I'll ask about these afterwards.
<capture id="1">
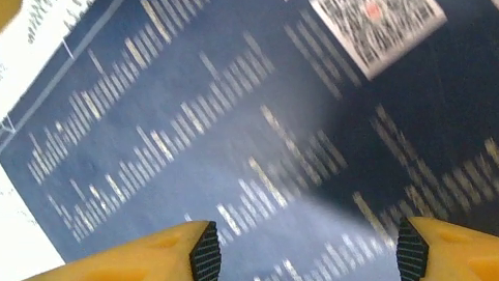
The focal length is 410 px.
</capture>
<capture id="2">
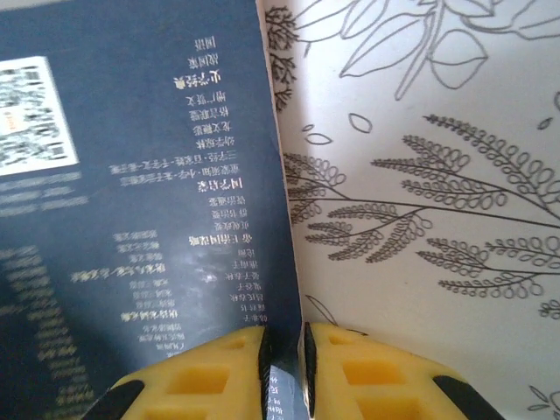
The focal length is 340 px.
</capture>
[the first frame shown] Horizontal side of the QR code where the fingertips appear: left
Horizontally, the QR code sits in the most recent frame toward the left.
